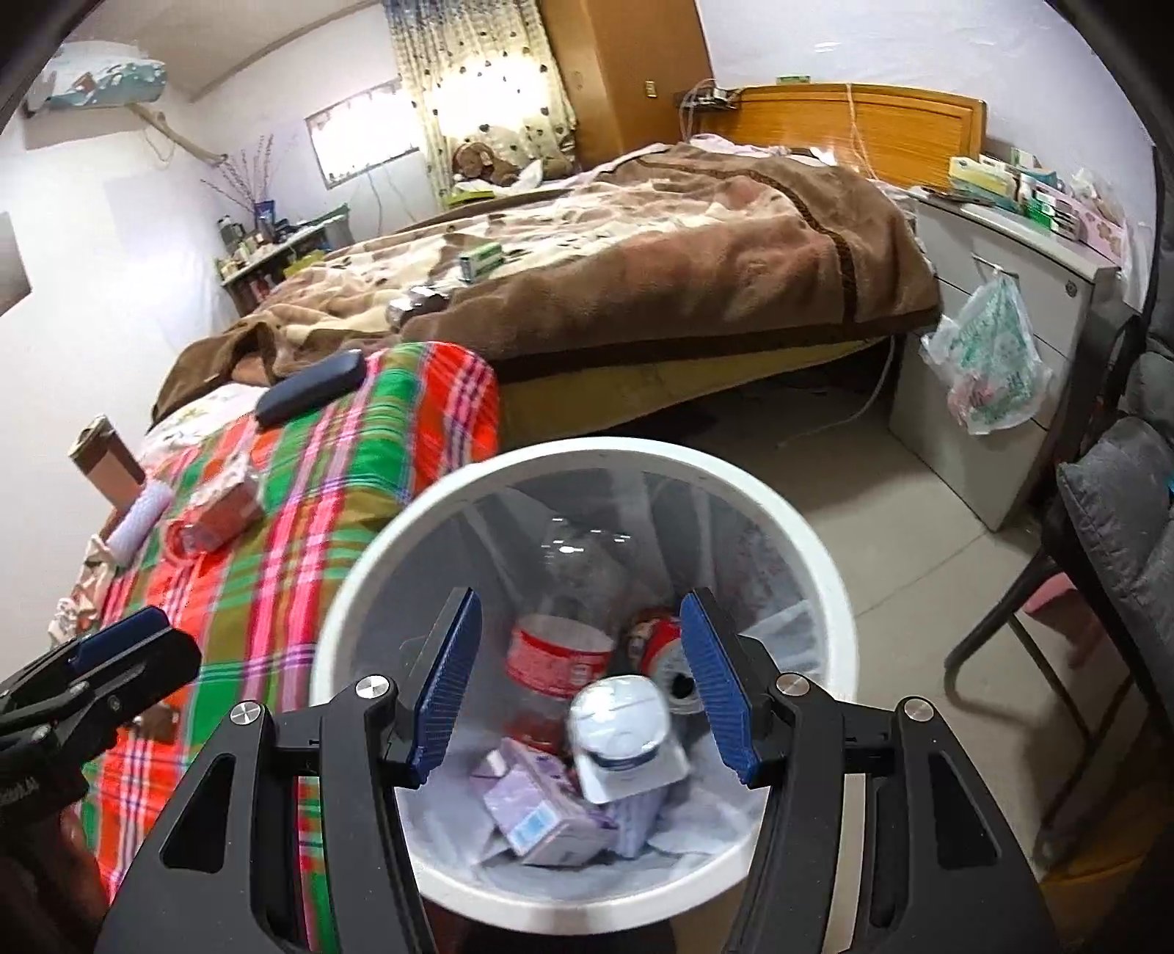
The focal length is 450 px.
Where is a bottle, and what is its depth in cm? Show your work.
Location: (564, 637)
Edges: (516, 621), (611, 654)
Apparent size = √((611 - 516)² + (654 - 621)²) = 101 px
Physical size ≈ 5.7 cm
Distance = focal length · physical size / apparent size = 450 · 5.7 / 101 = 25.4 cm
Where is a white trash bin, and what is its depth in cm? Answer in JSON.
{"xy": [698, 521], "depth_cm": 24.5}
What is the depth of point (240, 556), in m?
0.26
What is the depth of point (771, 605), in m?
0.21
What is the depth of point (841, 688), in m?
0.13
